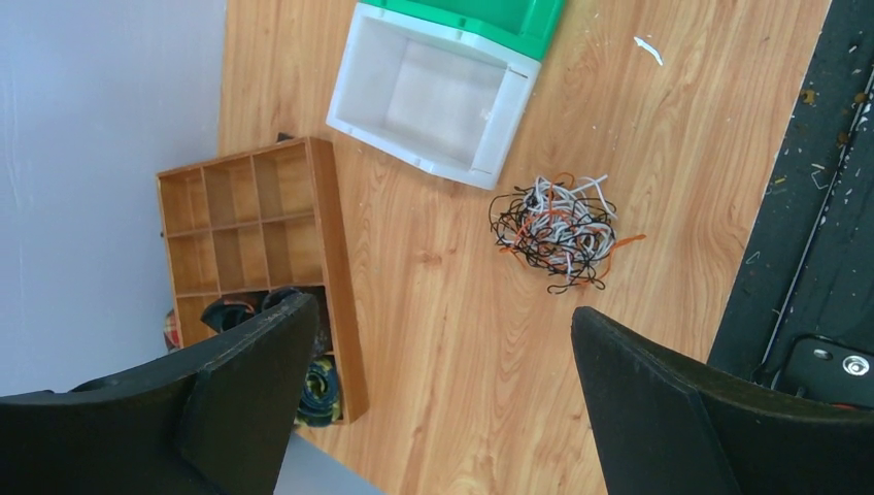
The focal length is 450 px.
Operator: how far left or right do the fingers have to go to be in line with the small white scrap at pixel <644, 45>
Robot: Right: 16.2 cm
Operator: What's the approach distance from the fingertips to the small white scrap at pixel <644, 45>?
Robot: 29.0 cm
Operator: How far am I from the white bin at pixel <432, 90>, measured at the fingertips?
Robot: 38.0 cm
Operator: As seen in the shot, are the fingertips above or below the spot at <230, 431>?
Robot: Above
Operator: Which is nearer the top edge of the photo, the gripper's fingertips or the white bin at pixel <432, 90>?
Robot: The white bin at pixel <432, 90>
